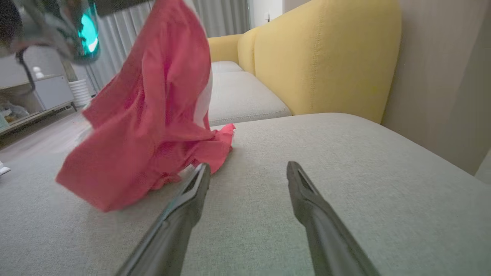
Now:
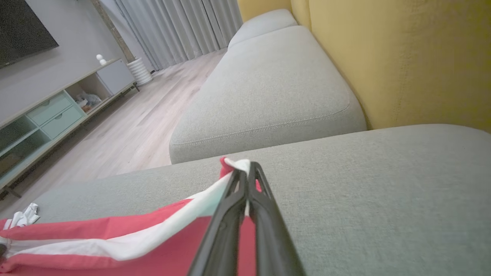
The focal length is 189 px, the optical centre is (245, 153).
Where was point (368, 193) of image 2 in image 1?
[297, 126]
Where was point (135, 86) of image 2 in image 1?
[72, 106]
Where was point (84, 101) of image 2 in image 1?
[7, 111]
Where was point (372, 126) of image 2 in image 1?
hidden
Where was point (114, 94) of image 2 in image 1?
[47, 110]
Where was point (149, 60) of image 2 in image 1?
[92, 84]
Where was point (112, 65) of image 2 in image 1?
[50, 80]
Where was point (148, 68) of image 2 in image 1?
[90, 91]
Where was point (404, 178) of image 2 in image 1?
[313, 122]
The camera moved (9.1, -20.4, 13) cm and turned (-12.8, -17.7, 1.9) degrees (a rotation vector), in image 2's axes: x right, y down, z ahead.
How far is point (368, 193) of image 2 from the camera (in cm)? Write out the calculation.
Same point in image 1: (297, 126)
Lens distortion: small
With the camera's turn undone = (297, 126) rotated by (12.8, 17.7, -1.9) degrees = (373, 69)
Disparity in y = 69 - 193 = -124 px
Pixels from centre = 69 - 153 = -84 px
Depth = (focal length * move down - pixels from centre * move ahead) / disparity = (189 * (-20.4) - (-84) * 13) / (-124) = (-3855.6 - (-1092)) / (-124) = -2763.6 / (-124) = 22.3 cm
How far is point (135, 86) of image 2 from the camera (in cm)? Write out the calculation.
Same point in image 1: (72, 106)
Lens distortion: too large to triangulate
Depth ~ 285.4 cm
